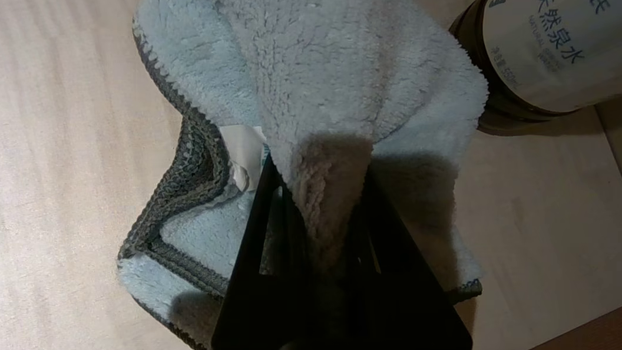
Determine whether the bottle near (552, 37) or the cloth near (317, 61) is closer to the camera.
The cloth.
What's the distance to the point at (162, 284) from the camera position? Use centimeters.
Roughly 12.8cm.
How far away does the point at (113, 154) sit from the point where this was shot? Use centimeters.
Roughly 16.4cm.
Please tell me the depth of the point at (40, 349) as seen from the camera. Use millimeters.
Roughly 147mm.
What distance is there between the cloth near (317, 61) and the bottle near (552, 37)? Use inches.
Roughly 3.2in.
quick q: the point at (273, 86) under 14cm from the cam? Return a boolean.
True
